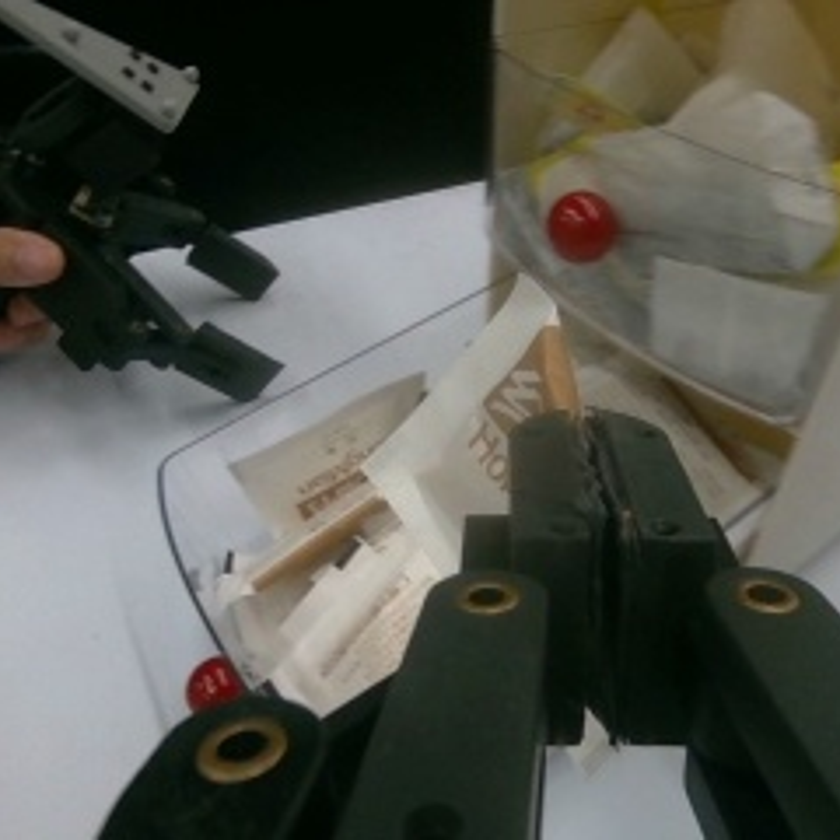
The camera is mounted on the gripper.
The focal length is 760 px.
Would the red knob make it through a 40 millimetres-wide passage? yes
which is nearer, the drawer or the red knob the red knob
